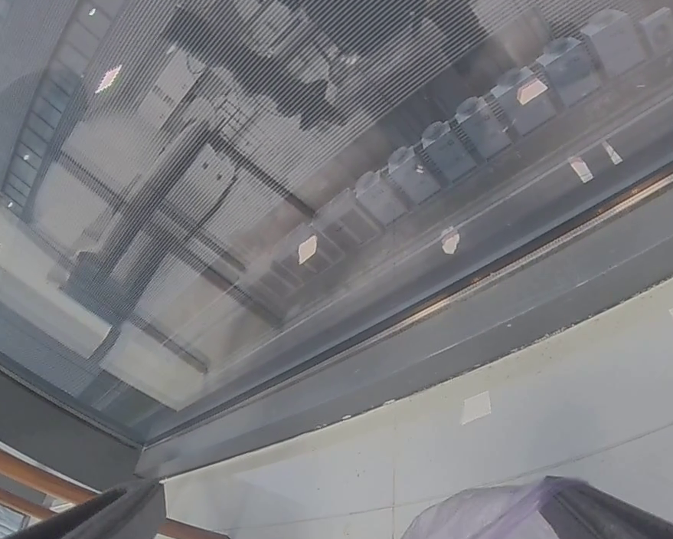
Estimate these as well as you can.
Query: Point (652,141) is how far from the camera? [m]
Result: 0.332
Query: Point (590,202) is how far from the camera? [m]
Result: 0.391
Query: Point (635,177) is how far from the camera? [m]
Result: 0.361
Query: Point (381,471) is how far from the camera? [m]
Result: 0.436
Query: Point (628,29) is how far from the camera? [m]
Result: 0.273
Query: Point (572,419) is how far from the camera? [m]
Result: 0.318
